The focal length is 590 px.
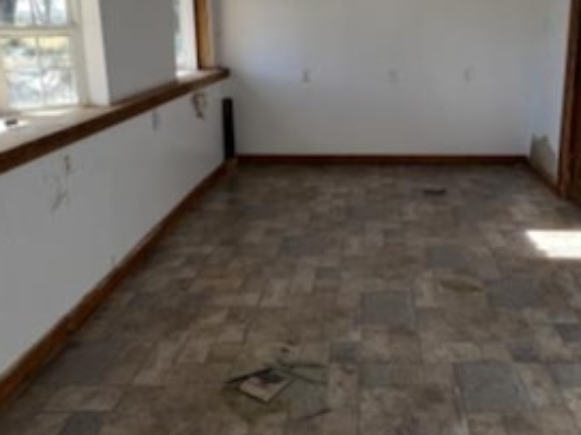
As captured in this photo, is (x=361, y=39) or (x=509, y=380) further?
(x=361, y=39)

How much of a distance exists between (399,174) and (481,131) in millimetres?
926

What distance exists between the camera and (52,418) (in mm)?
2392

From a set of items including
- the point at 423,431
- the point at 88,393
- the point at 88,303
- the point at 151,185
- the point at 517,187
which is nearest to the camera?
the point at 423,431

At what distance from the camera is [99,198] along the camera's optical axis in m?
3.22

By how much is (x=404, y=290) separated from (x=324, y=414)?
1047mm

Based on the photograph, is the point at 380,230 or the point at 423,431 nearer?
the point at 423,431

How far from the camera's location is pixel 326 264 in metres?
3.51

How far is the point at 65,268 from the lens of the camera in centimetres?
292

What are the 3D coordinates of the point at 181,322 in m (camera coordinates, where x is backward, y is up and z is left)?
(-3.00, -0.47, 0.49)

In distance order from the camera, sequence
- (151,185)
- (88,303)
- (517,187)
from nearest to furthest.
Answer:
(88,303)
(151,185)
(517,187)

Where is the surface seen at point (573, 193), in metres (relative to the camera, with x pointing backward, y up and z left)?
(-4.30, 0.19, -2.20)

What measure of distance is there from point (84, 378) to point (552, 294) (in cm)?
222

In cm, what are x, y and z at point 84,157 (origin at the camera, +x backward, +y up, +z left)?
(-303, 32, 97)

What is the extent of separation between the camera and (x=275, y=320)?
2.96 metres

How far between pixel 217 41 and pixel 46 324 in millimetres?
3350

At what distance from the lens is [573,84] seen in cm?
414

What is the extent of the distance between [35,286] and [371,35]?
3628 mm

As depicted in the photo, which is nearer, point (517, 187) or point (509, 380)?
point (509, 380)

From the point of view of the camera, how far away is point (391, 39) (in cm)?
517

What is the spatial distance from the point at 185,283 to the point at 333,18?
9.71ft

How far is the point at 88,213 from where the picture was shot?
3117 millimetres

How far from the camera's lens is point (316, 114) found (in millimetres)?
5539
